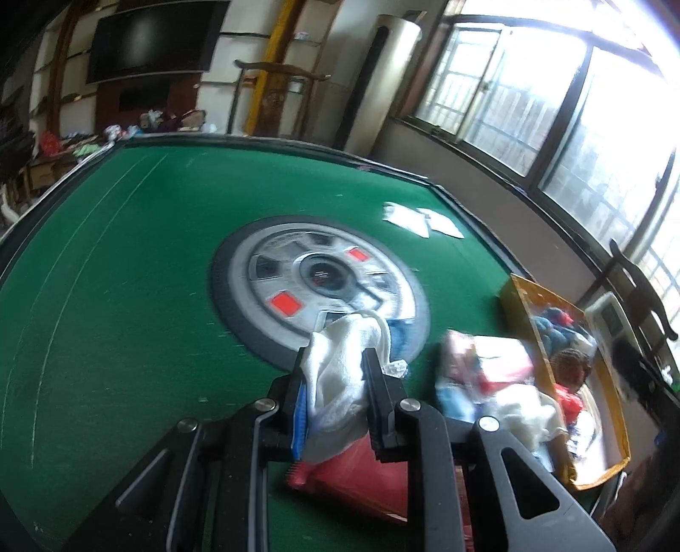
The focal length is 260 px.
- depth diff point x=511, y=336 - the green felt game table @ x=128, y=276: 11.1 cm
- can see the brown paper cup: NO
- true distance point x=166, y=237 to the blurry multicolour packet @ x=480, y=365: 32.1 cm
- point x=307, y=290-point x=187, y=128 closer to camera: point x=307, y=290
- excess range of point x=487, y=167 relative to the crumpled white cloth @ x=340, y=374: 104.4 cm
